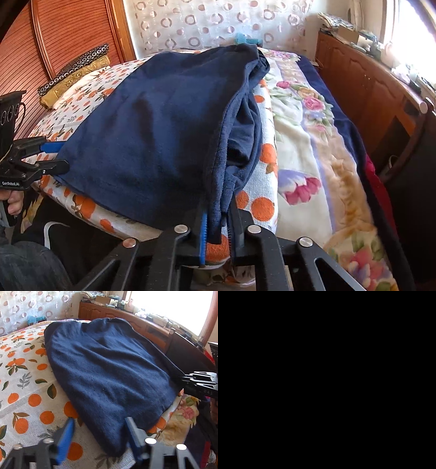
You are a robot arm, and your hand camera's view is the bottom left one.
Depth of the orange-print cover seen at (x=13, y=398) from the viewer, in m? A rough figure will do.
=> 0.11 metres
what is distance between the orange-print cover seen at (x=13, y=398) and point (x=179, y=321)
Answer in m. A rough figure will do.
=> 1.81 metres
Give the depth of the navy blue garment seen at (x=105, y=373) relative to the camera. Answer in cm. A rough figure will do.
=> 16 centimetres
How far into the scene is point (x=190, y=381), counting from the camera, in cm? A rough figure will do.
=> 17 centimetres
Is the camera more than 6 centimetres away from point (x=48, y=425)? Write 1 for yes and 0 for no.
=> 1
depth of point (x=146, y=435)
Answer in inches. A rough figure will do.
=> 3 inches
